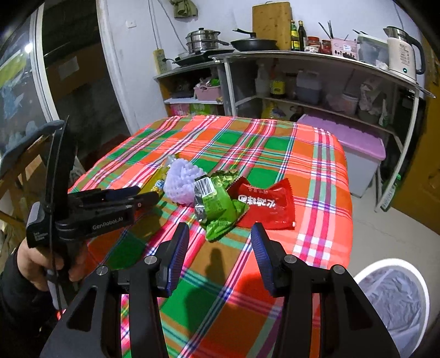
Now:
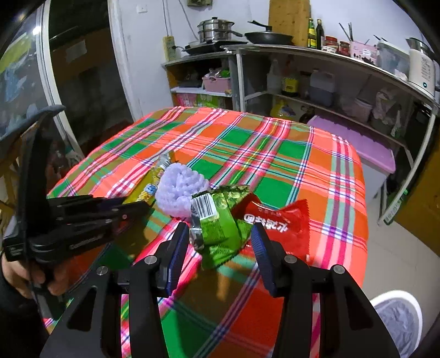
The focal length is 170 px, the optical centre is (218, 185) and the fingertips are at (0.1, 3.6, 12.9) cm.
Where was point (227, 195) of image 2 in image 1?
[222, 178]
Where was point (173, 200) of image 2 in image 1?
[179, 187]
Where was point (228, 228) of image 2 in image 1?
[225, 201]
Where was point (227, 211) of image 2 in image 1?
[223, 188]
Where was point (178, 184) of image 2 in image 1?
[182, 174]
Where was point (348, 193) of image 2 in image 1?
[328, 174]
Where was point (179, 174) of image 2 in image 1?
[182, 167]
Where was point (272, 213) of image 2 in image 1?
[260, 191]
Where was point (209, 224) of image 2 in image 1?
[209, 199]
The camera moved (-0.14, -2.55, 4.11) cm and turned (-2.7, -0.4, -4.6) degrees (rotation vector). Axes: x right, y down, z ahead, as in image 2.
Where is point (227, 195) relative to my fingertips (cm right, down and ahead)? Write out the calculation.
Same point in image 1: (222, 178)
Lens distortion: small
Without the rotation = (222, 178) rotated by (2.7, 0.4, 4.6) degrees = (224, 170)
Parallax in y = 170 − 195 = -25 px
Pixels from centre = 170 − 185 = -15 px
Depth = (focal length × move down − pixels from centre × move ahead) / parallax = (170 × (-2.55) − (-15) × 4.11) / (-25) = (-433.5 − (-61.65)) / (-25) = -371.85 / (-25) = 14.9 cm
Right of the camera = (x − centre x) × depth / focal length = (227 − 218) × 14.9 / 170 = 0.8 cm
Down from the camera = (y − centre y) × depth / focal length = (195 − 185) × 14.9 / 170 = 0.9 cm
From the fingertips = (right, down, depth) − fingertips = (0.8, 0.9, 14.9) − (0.1, 3.6, 12.9) = (0.7, -2.7, 2.0) cm
Between the fingers? no
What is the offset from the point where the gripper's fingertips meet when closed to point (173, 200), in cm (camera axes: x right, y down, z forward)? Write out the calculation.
Same point in image 1: (179, 187)
Lens distortion: small
Without the rotation = (179, 187) rotated by (2.7, 0.4, 4.6) degrees = (180, 176)
Parallax in y = 176 − 200 = -24 px
Pixels from centre = 176 − 185 = -9 px
Depth = (focal length × move down − pixels from centre × move ahead) / parallax = (170 × (-2.55) − (-9) × 4.11) / (-24) = (-433.5 − (-36.99)) / (-24) = -396.51 / (-24) = 16.5 cm
Right of the camera ≈ -4.6 cm
Down from the camera ≈ 1.5 cm
From the fingertips = (right, down, depth) − fingertips = (-4.6, 1.5, 16.5) − (0.1, 3.6, 12.9) = (-4.7, -2.1, 3.6) cm
Between the fingers? no
